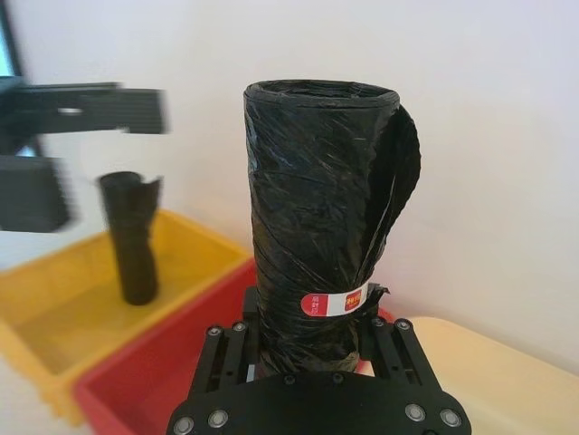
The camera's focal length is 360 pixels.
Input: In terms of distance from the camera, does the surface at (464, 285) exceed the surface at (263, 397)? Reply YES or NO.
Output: YES
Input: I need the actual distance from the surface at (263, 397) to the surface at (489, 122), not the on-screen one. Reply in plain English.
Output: Straight-line distance, the surface at (263, 397) to the surface at (489, 122): 25.8 cm.
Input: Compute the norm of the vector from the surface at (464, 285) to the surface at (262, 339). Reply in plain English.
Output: The distance from the surface at (464, 285) to the surface at (262, 339) is 25.6 cm.
